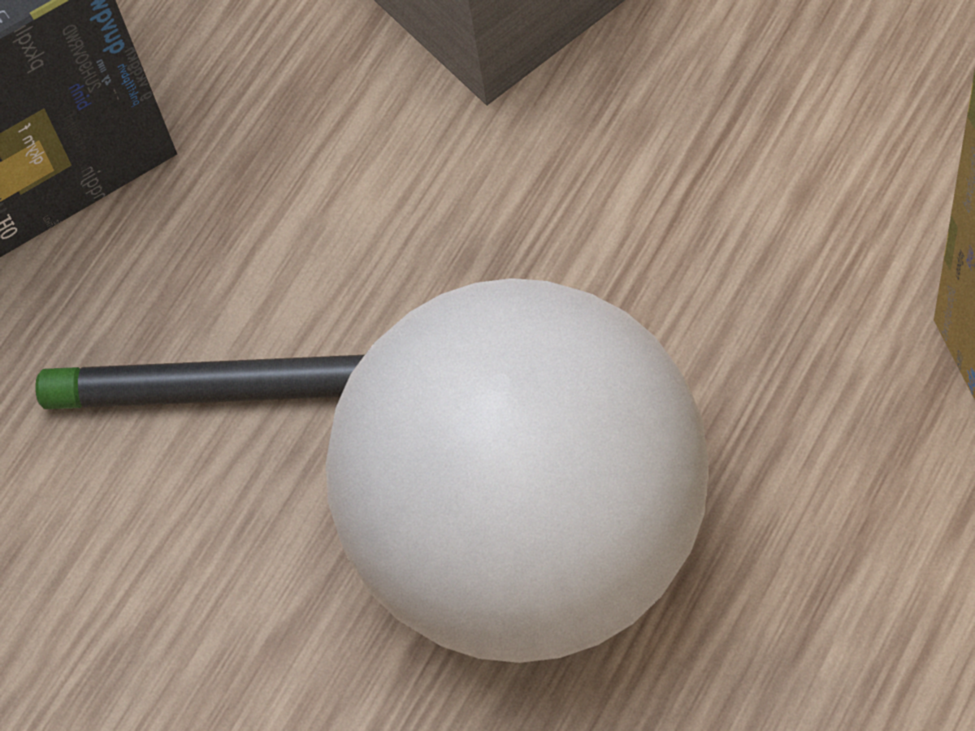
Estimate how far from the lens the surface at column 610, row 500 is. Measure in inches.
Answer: 15.4 inches.
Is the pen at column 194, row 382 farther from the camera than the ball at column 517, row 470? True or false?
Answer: True.
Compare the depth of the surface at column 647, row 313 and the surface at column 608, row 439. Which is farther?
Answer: The surface at column 647, row 313.
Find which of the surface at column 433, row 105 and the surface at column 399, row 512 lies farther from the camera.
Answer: The surface at column 433, row 105.
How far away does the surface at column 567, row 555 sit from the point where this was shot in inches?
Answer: 15.4 inches.
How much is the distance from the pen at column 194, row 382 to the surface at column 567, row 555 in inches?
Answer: 4.5 inches.
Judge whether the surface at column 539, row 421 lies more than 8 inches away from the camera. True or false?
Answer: True.
